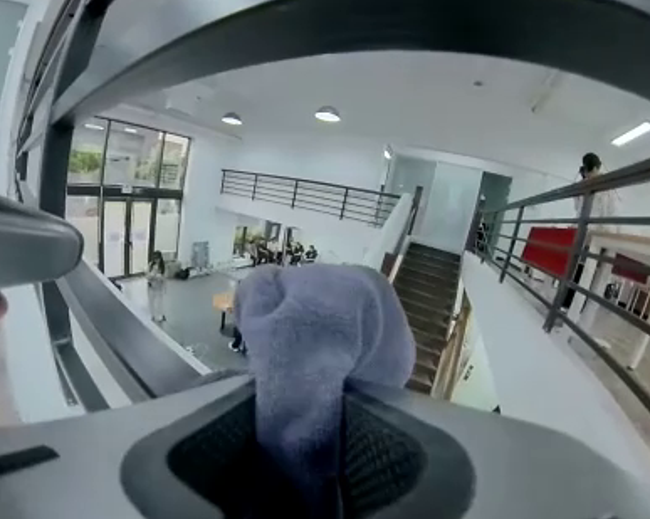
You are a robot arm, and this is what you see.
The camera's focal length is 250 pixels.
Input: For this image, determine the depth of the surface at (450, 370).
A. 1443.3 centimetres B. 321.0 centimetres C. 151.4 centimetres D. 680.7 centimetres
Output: B. 321.0 centimetres
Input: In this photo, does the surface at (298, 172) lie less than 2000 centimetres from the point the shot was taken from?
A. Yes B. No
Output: A. Yes
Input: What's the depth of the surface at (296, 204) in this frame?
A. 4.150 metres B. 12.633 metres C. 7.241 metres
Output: C. 7.241 metres
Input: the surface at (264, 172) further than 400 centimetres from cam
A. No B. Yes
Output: B. Yes
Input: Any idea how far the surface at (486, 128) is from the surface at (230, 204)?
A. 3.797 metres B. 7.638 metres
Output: B. 7.638 metres
